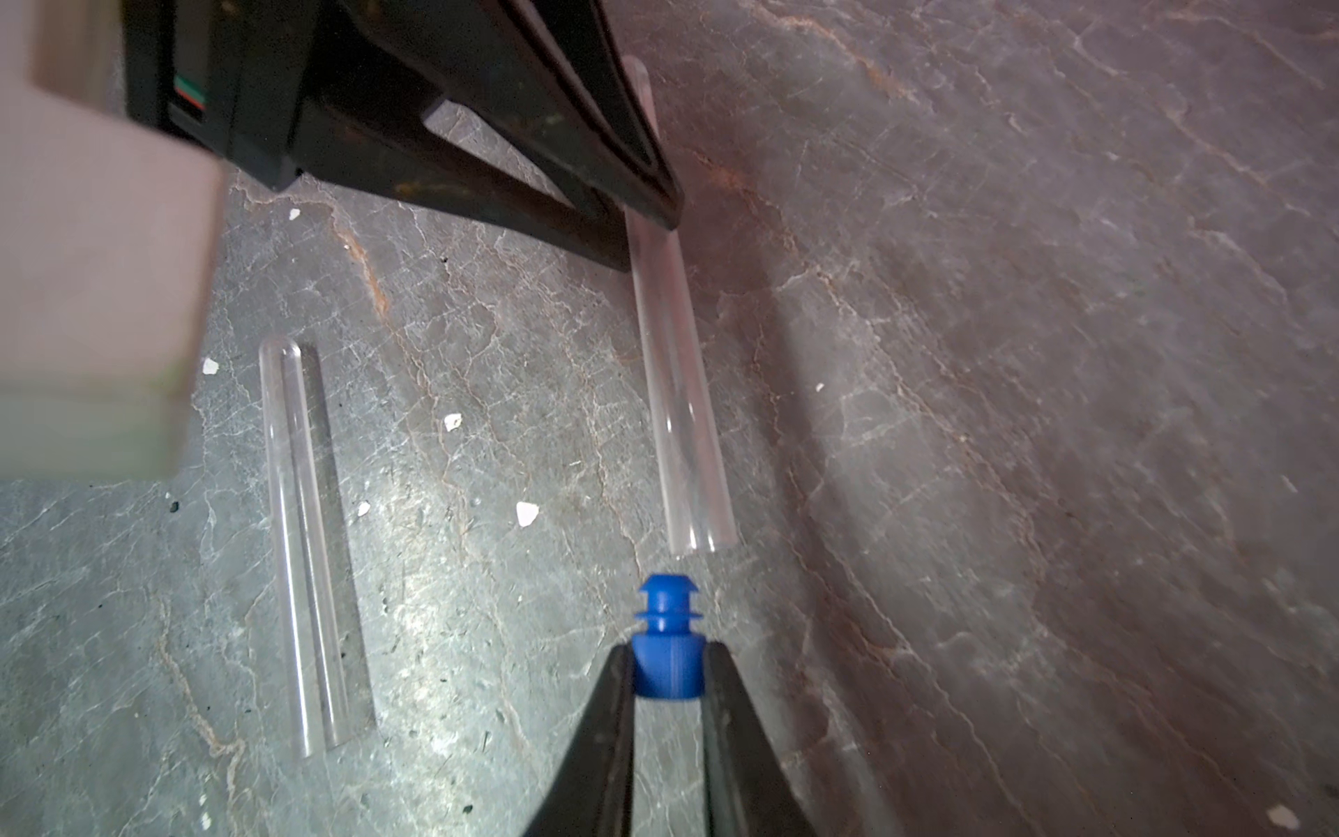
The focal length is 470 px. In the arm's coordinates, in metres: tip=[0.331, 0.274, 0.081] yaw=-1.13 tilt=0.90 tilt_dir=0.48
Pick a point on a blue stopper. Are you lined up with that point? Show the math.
Blue stopper: pixel (667, 649)
Where the gripper would land if lowered straight down: (665, 679)
Error right in the image ≈ 0.001 m
Error up in the image ≈ 0.005 m
Image right, in the arm's axes = (cos(yaw), sin(yaw)) = (cos(-1.13), sin(-1.13)) = (0.427, -0.904)
Image up, in the arm's axes = (-sin(yaw), cos(yaw)) = (0.904, 0.427)
Move = error right × image right + error up × image up = 0.001 × (0.427, -0.904) + 0.005 × (0.904, 0.427) = (0.005, 0.001) m
New position = tip + move = (0.331, 0.274) + (0.005, 0.001) = (0.336, 0.275) m
Length of the move = √(0.005² + 0.001²) = 0.005 m
Lined up (within 0.02 m)? 0.005 < 0.02, so yes
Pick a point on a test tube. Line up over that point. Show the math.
Test tube: pixel (318, 692)
Where the gripper would land if lowered straight down: (665, 679)
Error right in the image ≈ -0.120 m
Error up in the image ≈ -0.009 m
Image right, in the arm's axes = (cos(yaw), sin(yaw)) = (cos(-1.13), sin(-1.13)) = (0.427, -0.904)
Image up, in the arm's axes = (-sin(yaw), cos(yaw)) = (0.904, 0.427)
Move = error right × image right + error up × image up = -0.120 × (0.427, -0.904) + (-0.009) × (0.904, 0.427) = (-0.059, 0.105) m
New position = tip + move = (0.331, 0.274) + (-0.059, 0.105) = (0.272, 0.379) m
Length of the move = √((-0.059)² + 0.105²) = 0.120 m
Lined up before the move (within 0.02 m)? 0.120 ≥ 0.02, so no
